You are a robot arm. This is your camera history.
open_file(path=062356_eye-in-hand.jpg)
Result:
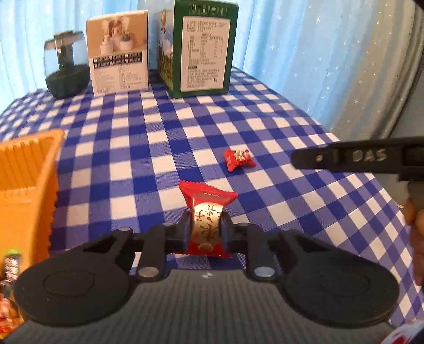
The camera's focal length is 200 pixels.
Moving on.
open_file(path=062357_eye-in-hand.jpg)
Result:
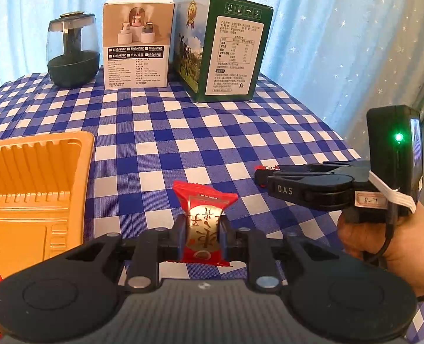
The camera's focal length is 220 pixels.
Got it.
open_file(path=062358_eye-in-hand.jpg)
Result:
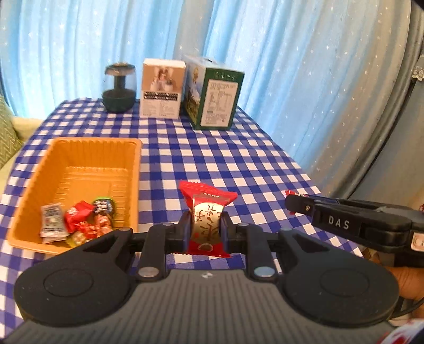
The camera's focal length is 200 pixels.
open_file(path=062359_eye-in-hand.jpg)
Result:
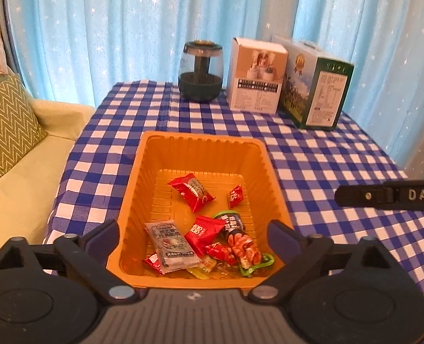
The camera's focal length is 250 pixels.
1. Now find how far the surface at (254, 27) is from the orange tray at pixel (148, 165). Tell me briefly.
My estimate is 72.1cm.
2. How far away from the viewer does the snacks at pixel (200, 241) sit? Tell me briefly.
31.0cm from the camera.
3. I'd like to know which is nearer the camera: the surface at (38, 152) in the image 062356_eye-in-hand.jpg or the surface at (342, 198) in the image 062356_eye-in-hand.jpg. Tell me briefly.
The surface at (38, 152) in the image 062356_eye-in-hand.jpg is closer to the camera.
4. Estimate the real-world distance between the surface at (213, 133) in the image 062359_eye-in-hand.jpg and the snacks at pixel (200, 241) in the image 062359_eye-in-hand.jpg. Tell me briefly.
Roughly 30.2cm.
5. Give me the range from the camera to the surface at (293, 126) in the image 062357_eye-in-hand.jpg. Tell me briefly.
I'd say 39.6cm.
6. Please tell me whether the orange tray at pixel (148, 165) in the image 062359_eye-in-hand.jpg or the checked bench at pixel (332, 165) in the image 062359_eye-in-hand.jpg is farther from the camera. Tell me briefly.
The checked bench, I'd say.
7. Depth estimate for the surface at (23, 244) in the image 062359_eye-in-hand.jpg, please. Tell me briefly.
7.2cm, roughly.
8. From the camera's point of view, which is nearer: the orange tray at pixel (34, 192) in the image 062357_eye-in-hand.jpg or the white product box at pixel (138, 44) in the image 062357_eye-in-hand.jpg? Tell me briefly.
Pretty sure it's the orange tray.
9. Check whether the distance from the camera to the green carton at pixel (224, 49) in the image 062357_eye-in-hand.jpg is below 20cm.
No.
